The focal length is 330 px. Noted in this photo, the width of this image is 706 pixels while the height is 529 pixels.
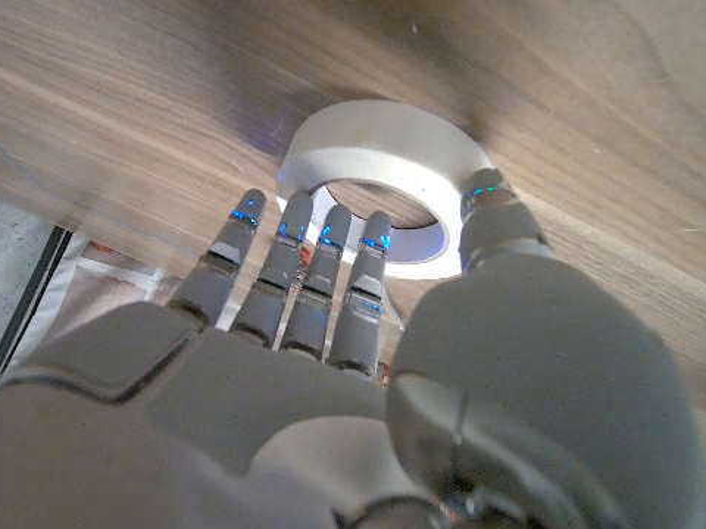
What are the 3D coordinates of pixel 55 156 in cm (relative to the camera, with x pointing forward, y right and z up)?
(23.7, -23.8, 8.0)

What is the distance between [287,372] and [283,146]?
121 mm

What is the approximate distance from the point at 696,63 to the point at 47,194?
1.552 feet

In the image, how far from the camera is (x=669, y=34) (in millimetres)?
90

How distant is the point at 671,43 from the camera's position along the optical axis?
0.09 metres

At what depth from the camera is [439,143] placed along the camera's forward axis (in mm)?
114

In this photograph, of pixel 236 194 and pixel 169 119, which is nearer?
pixel 169 119

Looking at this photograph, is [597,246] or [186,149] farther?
[186,149]

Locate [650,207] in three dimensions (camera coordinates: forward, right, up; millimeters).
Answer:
(136, 108, 19)

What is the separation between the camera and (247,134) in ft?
0.52

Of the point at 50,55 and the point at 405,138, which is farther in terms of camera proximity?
the point at 50,55

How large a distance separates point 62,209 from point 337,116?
40.6 centimetres

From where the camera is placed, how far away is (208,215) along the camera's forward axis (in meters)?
0.25

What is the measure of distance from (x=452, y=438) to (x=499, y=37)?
3.90 inches

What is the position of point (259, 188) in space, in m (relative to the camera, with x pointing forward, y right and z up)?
(0.196, -0.058, 0.043)

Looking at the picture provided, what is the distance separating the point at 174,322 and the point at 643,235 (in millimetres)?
178

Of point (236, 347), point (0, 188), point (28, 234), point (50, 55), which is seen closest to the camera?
point (236, 347)

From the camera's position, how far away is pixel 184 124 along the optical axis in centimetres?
16.3

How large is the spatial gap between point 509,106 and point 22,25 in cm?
20.8

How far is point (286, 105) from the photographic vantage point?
137mm

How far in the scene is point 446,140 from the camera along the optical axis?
0.378ft

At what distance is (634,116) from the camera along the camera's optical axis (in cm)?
10.8

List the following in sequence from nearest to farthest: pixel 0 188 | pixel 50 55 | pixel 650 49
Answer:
1. pixel 650 49
2. pixel 50 55
3. pixel 0 188
